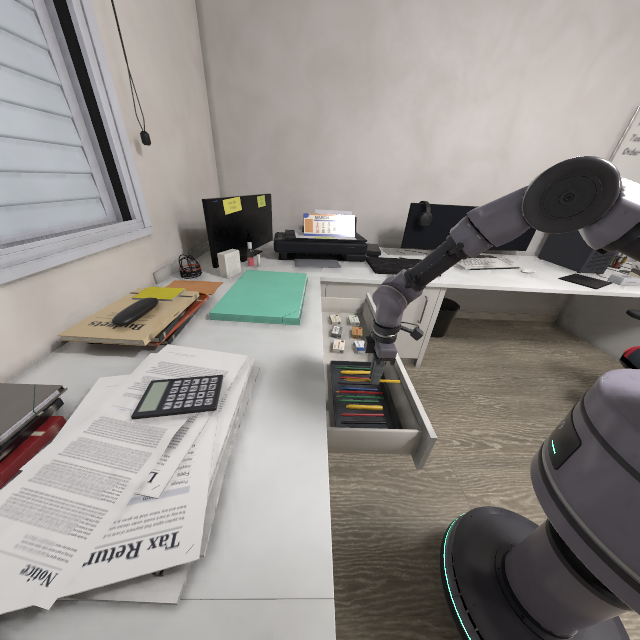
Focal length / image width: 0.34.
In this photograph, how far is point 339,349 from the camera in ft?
3.48

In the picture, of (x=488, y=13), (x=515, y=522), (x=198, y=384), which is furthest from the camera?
(x=488, y=13)

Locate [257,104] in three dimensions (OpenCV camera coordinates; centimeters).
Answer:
(-45.0, -155.0, 175.6)

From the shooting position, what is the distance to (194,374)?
2.122ft

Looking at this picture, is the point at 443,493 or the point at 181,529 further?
the point at 443,493

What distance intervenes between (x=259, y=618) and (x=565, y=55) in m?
3.10

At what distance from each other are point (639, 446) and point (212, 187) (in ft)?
7.68

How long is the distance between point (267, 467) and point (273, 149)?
2152mm

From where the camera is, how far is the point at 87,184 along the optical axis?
3.086 feet

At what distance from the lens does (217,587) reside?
0.35 meters

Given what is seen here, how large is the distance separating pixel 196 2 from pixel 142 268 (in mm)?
1763

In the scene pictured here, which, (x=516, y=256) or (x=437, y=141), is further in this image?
(x=516, y=256)

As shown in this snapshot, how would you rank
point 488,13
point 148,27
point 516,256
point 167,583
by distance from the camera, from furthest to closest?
1. point 516,256
2. point 488,13
3. point 148,27
4. point 167,583

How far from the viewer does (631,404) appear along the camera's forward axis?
40.8 cm

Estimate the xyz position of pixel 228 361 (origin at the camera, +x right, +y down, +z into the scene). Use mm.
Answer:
(-262, 119, 699)

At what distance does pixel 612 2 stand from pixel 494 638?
3257 millimetres

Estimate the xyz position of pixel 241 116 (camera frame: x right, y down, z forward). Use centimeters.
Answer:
(-57.5, -149.1, 178.8)

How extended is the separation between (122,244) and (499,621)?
1723mm

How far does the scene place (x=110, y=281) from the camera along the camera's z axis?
0.97 meters

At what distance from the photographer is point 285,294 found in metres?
1.15

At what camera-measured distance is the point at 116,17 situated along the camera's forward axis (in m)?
0.87

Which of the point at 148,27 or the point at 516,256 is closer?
the point at 148,27

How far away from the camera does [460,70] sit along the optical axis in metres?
1.68
